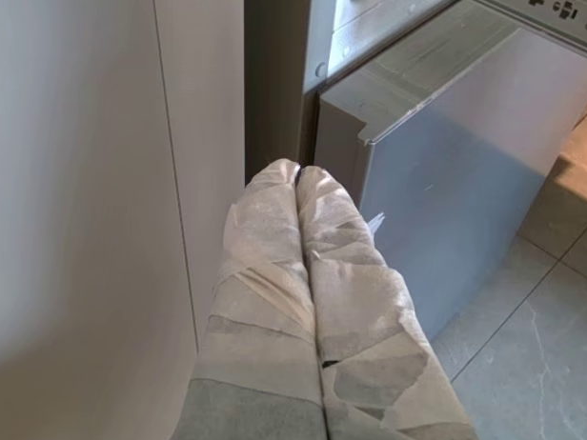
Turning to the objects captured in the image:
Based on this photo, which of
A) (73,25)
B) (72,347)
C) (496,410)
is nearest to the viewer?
(73,25)

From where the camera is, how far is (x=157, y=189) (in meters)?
0.37

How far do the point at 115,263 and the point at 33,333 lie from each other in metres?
0.06

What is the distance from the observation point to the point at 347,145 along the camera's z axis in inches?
16.64

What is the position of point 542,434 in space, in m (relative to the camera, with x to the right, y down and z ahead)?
(0.424, 0.368, 1.082)

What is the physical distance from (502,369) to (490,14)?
0.82 meters

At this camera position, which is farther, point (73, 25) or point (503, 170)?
point (503, 170)

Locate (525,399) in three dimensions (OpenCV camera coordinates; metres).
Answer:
(0.409, 0.318, 1.118)

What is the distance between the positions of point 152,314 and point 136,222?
4.14 inches

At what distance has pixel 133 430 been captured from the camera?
538 mm

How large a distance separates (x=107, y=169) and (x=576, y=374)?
1.07 meters

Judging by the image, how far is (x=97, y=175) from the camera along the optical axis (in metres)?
0.32

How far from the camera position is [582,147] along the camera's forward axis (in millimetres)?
1502

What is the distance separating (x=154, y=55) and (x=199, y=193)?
0.415 feet

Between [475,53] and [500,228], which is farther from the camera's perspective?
[500,228]

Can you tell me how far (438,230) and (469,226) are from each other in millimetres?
135

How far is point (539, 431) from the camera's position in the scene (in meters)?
1.08

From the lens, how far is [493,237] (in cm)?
99.6

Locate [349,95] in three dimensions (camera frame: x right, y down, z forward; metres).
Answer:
(0.037, -0.084, 0.419)

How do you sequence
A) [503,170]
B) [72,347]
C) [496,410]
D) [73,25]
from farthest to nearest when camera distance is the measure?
[496,410]
[503,170]
[72,347]
[73,25]

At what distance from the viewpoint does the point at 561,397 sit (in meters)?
1.12

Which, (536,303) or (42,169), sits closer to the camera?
(42,169)

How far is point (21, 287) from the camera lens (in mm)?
320
